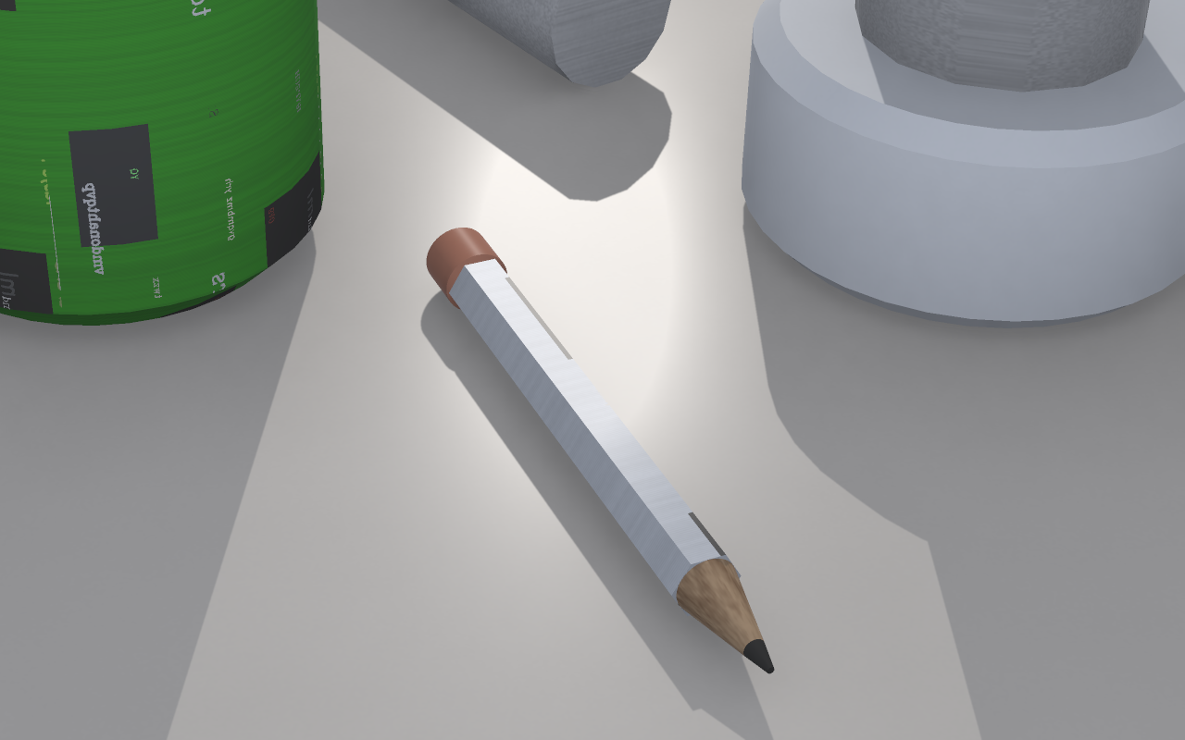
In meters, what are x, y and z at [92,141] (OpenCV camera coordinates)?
(-0.071, -0.032, 0.332)

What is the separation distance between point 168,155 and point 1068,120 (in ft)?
0.432

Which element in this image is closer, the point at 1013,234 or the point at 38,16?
the point at 38,16

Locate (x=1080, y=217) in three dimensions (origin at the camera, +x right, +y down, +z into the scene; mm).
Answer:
(73, -23, 349)

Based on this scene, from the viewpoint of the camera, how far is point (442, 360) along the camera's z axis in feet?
1.155

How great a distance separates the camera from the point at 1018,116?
0.347m

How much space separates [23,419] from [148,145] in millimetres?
43

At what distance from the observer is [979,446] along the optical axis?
1.111ft

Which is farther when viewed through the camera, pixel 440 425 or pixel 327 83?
pixel 327 83

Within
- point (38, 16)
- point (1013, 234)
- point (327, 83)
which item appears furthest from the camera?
point (327, 83)

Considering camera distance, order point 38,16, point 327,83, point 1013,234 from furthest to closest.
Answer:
point 327,83 > point 1013,234 > point 38,16

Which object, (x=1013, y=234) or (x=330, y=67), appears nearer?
(x=1013, y=234)

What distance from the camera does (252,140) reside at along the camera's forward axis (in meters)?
0.346

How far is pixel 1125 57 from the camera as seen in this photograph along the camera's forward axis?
0.360 m

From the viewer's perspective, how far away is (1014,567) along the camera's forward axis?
0.317 meters

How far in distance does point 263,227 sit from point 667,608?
93mm

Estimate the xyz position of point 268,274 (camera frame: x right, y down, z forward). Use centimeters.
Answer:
(-5.1, -1.5, 37.0)

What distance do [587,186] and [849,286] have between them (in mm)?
54

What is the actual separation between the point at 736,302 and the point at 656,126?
57mm

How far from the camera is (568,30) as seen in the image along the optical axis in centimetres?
41.3

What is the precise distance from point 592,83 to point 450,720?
0.540ft

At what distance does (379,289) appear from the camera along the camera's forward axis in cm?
36.7

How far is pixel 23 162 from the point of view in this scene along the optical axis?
33.3cm
